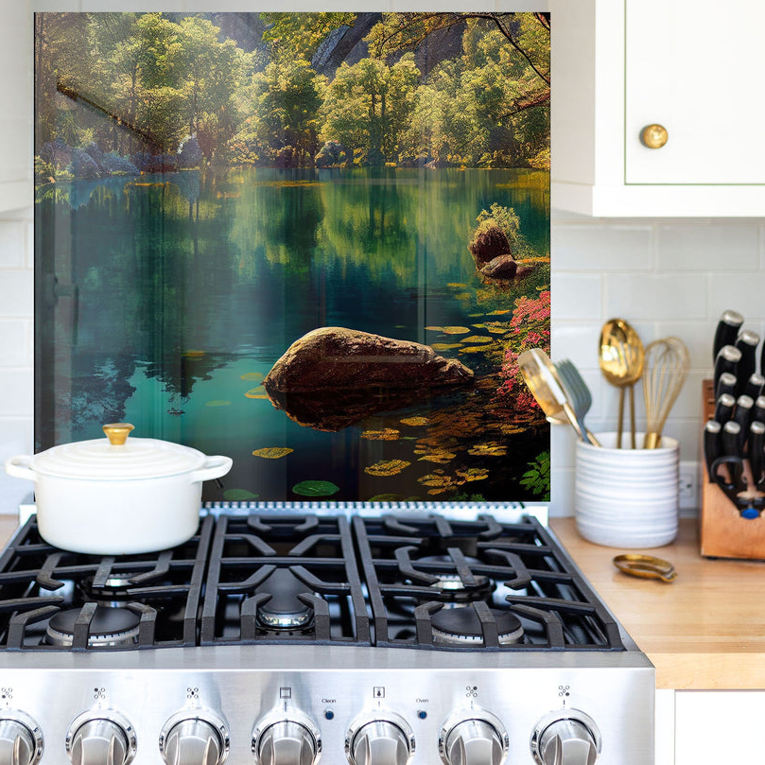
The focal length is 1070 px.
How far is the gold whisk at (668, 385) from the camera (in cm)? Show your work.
Edges: (669, 337), (657, 448)
Physical span across the view ≈ 22.7 cm
Span in pixels = sqrt((669 - 657)^2 + (448 - 337)^2) = 112 px
Distance = focal length * physical span / span in pixels = 1070 * 22.7 / 112 = 216.9 cm
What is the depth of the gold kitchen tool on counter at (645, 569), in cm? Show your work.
Edges: (612, 561), (676, 572)
Physical span across the view ≈ 11.2 cm
Span in pixels = sqrt((676 - 612)^2 + (572 - 561)^2) = 65 px
Distance = focal length * physical span / span in pixels = 1070 * 11.2 / 65 = 184.4 cm
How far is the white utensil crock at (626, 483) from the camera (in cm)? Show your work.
Edges: (639, 432), (638, 549)
Physical span across the view ≈ 21.6 cm
Span in pixels = sqrt((639 - 638)^2 + (549 - 432)^2) = 117 px
Distance = focal length * physical span / span in pixels = 1070 * 21.6 / 117 = 197.5 cm
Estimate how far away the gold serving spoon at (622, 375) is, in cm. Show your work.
Edges: (623, 319), (618, 448)
Physical span across the view ≈ 26.2 cm
Span in pixels = sqrt((623 - 618)^2 + (448 - 319)^2) = 129 px
Distance = focal length * physical span / span in pixels = 1070 * 26.2 / 129 = 217.3 cm
